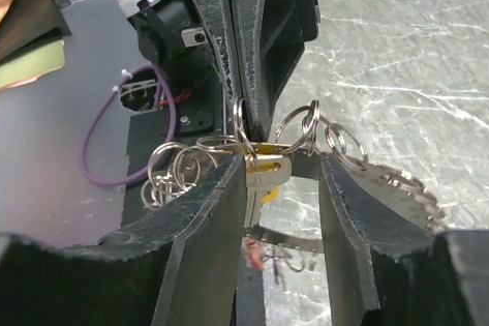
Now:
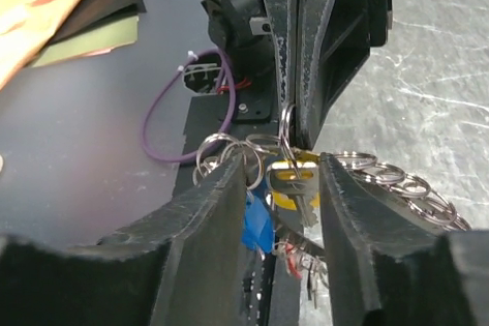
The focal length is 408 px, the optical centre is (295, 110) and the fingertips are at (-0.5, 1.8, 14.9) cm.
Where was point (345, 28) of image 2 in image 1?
[278, 24]
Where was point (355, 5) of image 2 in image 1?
[283, 2]
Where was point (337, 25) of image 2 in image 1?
[270, 22]
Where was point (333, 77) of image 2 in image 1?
[274, 73]
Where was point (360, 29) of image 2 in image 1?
[291, 24]
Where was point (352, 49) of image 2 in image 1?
[286, 45]
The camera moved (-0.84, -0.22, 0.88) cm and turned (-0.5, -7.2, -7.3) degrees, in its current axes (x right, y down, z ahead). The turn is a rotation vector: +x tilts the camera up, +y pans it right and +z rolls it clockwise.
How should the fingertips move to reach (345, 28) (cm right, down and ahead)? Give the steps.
Match in image 1: (278, 24)
Lens distortion: small
With the camera's turn undone = (278, 24) rotated by (0.5, 7.2, 7.3) degrees = (341, 22)
Parallax in y = 22 - 28 = -6 px, too small to triangulate
Depth by eye ≈ 19.1 cm
Right of the camera = (x - centre x) * depth / focal length = (345 - 295) * 19.1 / 408 = 2.3 cm
Down from the camera = (y - centre y) * depth / focal length = (28 - 110) * 19.1 / 408 = -3.8 cm
From the fingertips = (right, down, depth) - fingertips = (2.3, -3.8, 19.1) - (-0.5, 1.8, 14.9) = (2.8, -5.6, 4.2) cm
Between the fingers? no
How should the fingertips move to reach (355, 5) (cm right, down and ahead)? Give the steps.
Match in image 1: (283, 2)
Lens distortion: small
With the camera's turn undone = (283, 2) rotated by (0.5, 7.2, 7.3) degrees = (349, 0)
Parallax in x = 349 - 355 = -6 px, too small to triangulate
Depth by eye ≈ 19.8 cm
Right of the camera = (x - centre x) * depth / focal length = (355 - 295) * 19.8 / 408 = 2.9 cm
Down from the camera = (y - centre y) * depth / focal length = (5 - 110) * 19.8 / 408 = -5.1 cm
From the fingertips = (right, down, depth) - fingertips = (2.9, -5.1, 19.8) - (-0.5, 1.8, 14.9) = (3.4, -6.9, 4.9) cm
Between the fingers? no
